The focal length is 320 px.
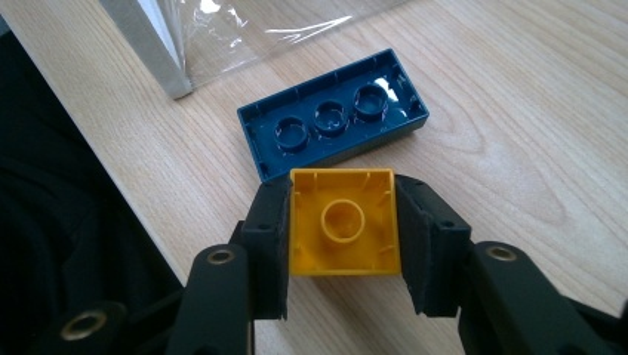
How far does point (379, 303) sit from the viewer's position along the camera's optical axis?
0.363 ft

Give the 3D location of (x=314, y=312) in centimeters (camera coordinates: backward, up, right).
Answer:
(-11.2, -4.7, 0.0)

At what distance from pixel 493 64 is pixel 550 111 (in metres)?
0.029

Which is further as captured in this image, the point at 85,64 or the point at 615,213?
the point at 85,64

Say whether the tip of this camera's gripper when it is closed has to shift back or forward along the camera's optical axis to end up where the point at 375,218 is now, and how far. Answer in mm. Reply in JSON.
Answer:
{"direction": "back", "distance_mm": 20}

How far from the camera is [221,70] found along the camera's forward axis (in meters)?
0.144

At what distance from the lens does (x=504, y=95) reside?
127 millimetres

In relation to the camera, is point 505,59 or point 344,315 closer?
point 344,315

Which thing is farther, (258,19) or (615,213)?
(258,19)

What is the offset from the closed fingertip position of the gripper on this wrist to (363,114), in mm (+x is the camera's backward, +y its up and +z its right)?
(-6, 30, 10)

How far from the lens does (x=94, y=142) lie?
0.140m

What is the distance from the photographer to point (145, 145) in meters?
0.137

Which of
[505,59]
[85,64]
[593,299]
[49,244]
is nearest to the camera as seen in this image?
[593,299]

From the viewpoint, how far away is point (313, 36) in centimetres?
14.4

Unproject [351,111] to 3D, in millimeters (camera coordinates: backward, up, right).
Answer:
(-123, 25, 15)

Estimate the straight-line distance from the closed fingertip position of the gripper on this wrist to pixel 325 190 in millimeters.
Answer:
19

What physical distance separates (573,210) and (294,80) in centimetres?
11.7

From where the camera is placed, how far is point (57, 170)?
213mm

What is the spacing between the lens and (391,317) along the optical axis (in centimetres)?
10.9

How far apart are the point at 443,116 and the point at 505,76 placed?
0.103 feet

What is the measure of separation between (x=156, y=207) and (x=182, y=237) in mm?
17

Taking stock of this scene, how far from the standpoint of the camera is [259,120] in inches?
4.87

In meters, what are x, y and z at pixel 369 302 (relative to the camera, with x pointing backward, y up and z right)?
(-0.111, -0.043, 0.019)

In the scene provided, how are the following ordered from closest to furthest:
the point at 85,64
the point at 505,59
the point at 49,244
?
the point at 505,59 → the point at 85,64 → the point at 49,244

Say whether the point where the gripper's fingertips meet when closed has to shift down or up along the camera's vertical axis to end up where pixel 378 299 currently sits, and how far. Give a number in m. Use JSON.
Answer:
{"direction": "down", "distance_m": 0.036}

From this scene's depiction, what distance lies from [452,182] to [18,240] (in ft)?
0.754

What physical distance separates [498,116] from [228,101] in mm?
110
